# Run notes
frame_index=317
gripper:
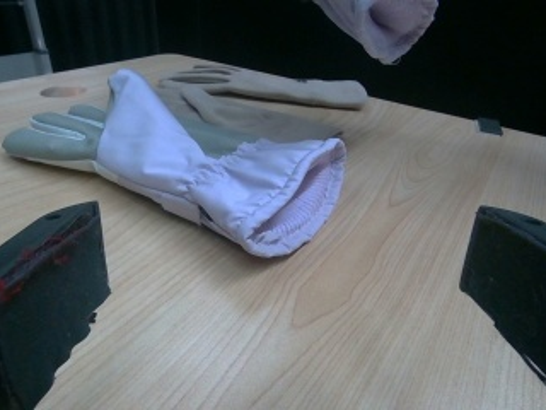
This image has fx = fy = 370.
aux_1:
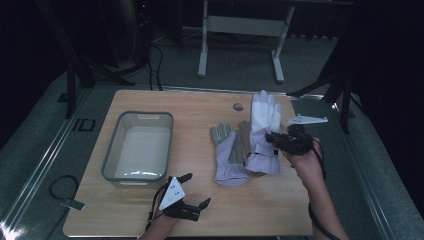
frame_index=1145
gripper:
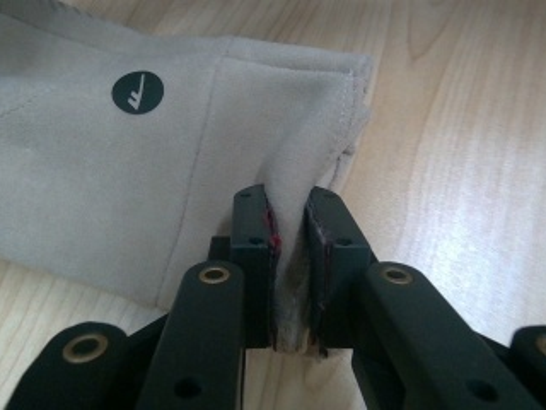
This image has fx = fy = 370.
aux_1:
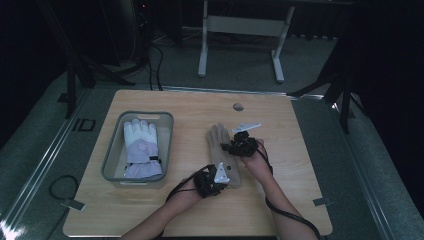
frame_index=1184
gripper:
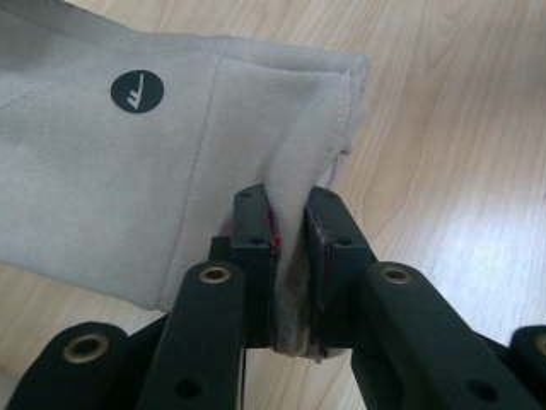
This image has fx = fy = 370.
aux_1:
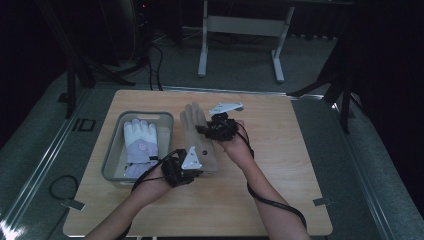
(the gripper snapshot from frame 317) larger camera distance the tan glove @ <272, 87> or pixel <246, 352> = the tan glove @ <272, 87>
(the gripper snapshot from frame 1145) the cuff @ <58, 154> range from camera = 12.9 cm
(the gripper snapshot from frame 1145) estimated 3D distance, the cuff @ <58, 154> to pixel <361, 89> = 11.0 cm
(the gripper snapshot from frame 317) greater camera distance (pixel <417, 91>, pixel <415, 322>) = pixel <417, 91>
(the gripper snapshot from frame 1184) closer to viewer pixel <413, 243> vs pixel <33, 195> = pixel <33, 195>
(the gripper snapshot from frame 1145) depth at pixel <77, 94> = 13.6 cm
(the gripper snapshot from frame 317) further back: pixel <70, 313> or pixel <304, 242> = pixel <304, 242>
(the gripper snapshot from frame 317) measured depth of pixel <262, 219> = 18.1 cm
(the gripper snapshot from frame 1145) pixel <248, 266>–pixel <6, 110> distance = 12.5 cm
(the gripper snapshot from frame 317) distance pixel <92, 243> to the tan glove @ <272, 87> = 38.6 cm
